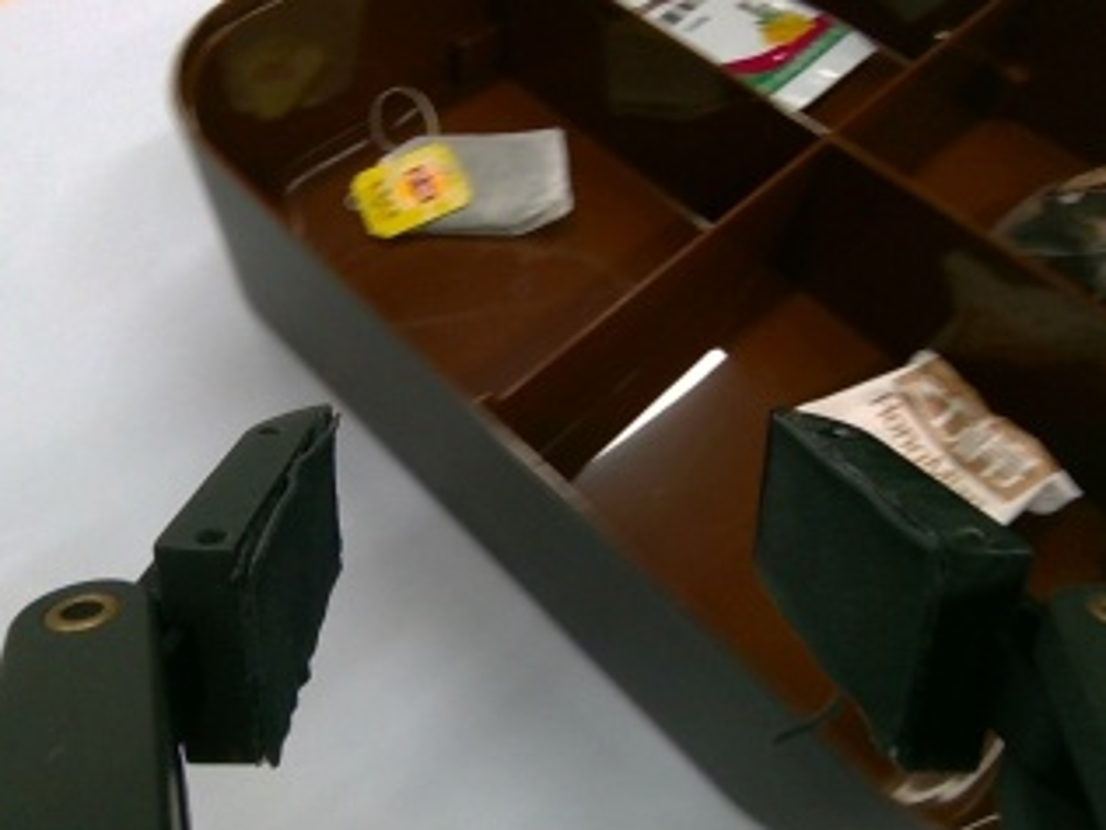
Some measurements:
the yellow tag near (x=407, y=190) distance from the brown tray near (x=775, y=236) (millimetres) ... 107
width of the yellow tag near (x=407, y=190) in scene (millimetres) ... 32
